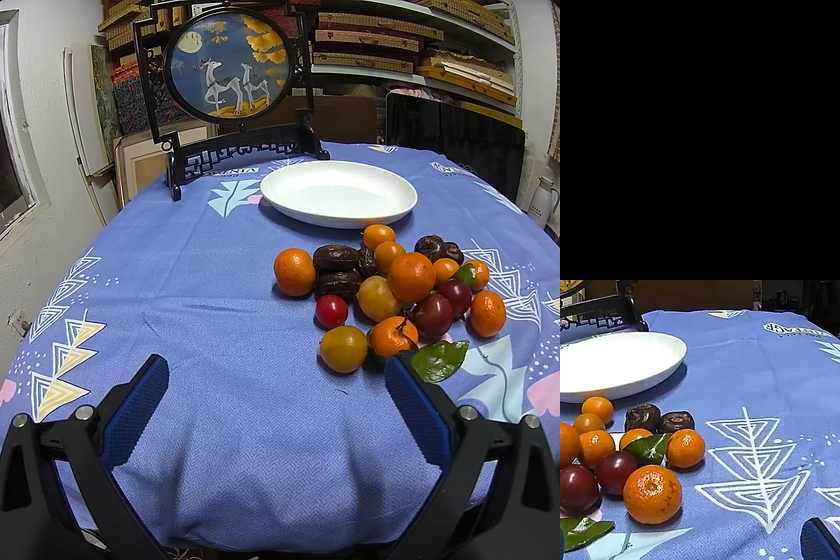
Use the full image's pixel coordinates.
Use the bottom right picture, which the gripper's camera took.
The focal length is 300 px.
Before I pick it up, is the big tangerine seen at (652, 495) wider than 3 inches? Answer in JSON.
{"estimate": false}
At what distance from the camera does the loose green leaf seen at (582, 532) appear in inches? Answer in JSON.
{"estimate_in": 8.5}
